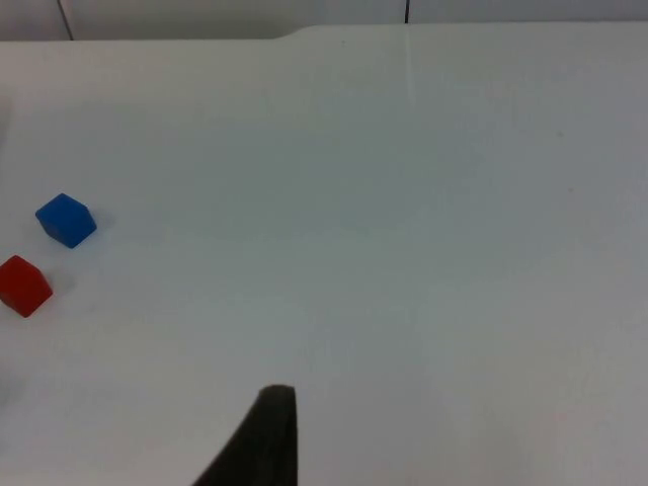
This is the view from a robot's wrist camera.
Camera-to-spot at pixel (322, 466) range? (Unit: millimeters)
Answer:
392 mm
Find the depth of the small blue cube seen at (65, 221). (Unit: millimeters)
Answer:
498 mm
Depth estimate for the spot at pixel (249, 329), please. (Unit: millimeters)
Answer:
459 mm
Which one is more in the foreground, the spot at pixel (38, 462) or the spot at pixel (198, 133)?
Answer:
the spot at pixel (38, 462)
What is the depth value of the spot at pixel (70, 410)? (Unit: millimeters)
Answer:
421 mm
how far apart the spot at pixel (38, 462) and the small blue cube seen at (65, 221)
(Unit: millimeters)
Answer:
191 mm
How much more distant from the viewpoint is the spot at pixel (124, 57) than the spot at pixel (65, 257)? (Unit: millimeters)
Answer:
188 mm
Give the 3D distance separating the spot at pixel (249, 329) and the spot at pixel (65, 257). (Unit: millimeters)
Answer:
172 mm
